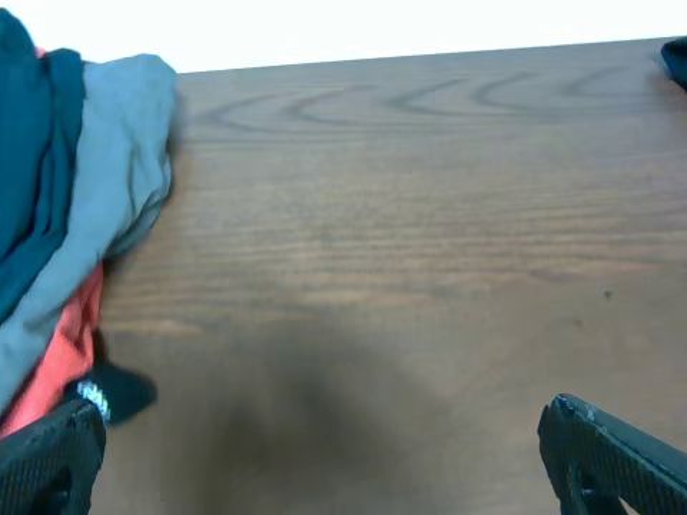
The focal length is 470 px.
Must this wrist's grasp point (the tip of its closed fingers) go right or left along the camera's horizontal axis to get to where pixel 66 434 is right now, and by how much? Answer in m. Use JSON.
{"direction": "left", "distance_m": 0.044}

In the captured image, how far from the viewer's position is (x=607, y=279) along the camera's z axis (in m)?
0.353

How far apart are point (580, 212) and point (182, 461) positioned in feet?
1.173

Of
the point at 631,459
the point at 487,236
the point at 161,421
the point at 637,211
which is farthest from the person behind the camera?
the point at 637,211

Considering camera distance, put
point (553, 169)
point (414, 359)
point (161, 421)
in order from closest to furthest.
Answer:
point (161, 421) → point (414, 359) → point (553, 169)

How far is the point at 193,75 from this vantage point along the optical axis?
524 millimetres

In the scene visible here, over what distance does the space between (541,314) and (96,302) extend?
1.019ft

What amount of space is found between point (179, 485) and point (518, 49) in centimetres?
59.9

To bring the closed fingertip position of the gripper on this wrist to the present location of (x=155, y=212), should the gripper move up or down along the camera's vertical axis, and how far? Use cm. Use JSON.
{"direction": "up", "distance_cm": 7.0}

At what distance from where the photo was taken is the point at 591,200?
0.410 metres

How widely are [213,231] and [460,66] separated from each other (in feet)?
1.210

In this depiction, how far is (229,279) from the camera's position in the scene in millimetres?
339

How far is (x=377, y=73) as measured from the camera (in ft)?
1.768

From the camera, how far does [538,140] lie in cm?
46.5

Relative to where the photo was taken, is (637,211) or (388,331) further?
(637,211)

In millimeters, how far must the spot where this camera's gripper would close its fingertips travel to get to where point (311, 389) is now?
198

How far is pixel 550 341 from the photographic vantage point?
1.039 ft

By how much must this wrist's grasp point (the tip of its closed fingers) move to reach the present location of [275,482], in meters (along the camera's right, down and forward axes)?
(-0.032, 0.089, 0.156)

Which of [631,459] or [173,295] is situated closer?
[631,459]

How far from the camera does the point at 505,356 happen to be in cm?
30.8

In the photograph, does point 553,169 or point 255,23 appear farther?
point 255,23

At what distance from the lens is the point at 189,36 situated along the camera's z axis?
499 mm

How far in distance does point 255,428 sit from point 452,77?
1.460 feet

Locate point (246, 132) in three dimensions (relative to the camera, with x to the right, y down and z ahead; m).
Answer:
(-0.096, -0.124, 0.457)

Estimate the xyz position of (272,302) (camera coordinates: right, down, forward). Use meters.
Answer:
(-0.050, 0.032, 0.327)

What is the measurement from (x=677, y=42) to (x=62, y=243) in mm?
658

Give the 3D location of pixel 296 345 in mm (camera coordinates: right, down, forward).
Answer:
(-31, 58, 306)
